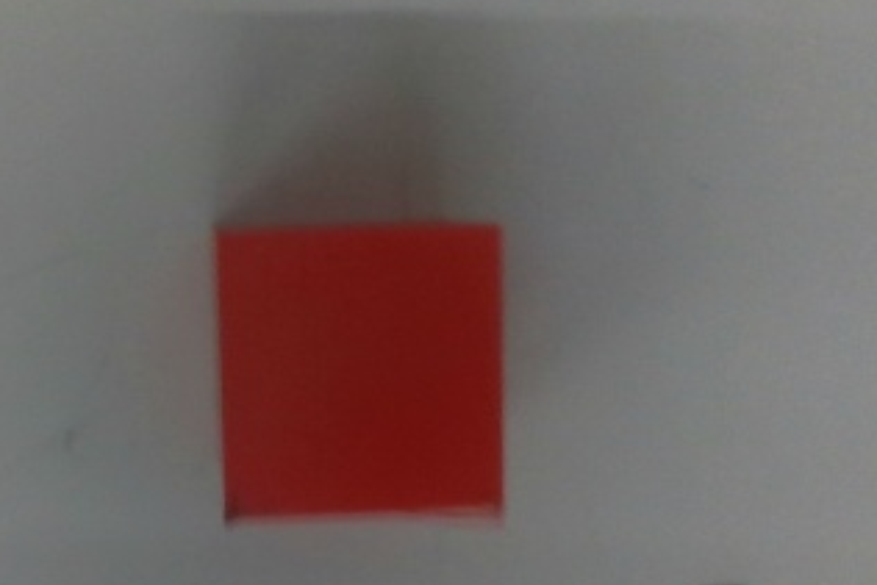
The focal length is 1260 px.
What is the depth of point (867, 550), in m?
0.265
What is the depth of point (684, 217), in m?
0.256
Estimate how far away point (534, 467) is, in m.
0.262
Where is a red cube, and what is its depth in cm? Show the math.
Position in the image: (359, 372)
Endpoints: (357, 226), (362, 514)
Size in pixels = √((362 - 357)² + (514 - 226)²) = 288 px
Actual size ≈ 4.7 cm
Distance = focal length · actual size / size in pixels = 1260 · 4.7 / 288 = 20.6 cm
